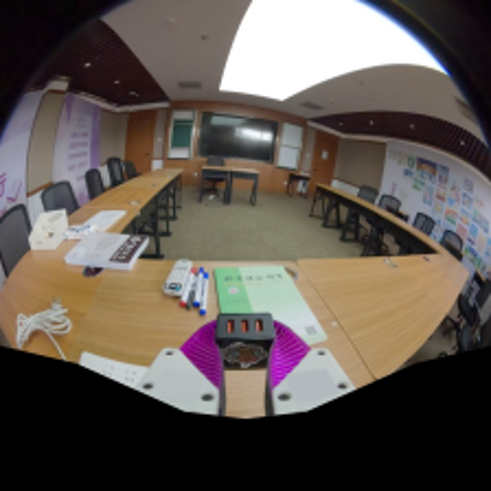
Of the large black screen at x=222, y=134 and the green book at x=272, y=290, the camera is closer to the green book.
